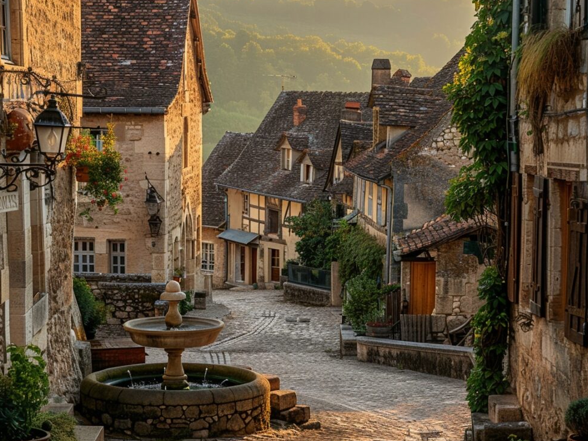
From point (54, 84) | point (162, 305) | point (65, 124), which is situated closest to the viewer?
point (65, 124)

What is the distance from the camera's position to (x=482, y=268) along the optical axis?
1867cm

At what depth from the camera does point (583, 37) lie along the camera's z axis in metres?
7.38

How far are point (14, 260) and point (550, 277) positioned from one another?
4988 mm

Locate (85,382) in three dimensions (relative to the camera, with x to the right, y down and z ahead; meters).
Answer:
(-2.51, 1.95, 11.31)

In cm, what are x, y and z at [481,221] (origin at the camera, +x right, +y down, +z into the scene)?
(218, 1, 1102)

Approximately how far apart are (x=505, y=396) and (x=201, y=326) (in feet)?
14.7

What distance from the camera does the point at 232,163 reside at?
3952 centimetres

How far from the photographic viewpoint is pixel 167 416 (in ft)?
35.1

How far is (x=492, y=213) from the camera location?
1111 centimetres

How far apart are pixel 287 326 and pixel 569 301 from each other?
15810mm

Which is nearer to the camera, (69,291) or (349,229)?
(69,291)

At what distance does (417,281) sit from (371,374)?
12.2 feet

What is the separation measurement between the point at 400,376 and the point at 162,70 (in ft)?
32.8

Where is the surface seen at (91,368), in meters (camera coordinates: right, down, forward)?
(-2.81, 2.05, 13.02)

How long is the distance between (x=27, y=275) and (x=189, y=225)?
17.4 meters

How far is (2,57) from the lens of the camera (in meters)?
8.80

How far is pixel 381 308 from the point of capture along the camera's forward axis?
68.2ft

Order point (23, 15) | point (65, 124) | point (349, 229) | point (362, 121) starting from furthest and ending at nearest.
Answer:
1. point (362, 121)
2. point (349, 229)
3. point (23, 15)
4. point (65, 124)

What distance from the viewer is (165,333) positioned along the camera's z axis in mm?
11327

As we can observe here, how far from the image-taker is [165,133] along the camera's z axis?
71.7 feet

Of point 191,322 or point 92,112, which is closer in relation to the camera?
point 191,322

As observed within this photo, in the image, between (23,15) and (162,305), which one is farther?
(162,305)
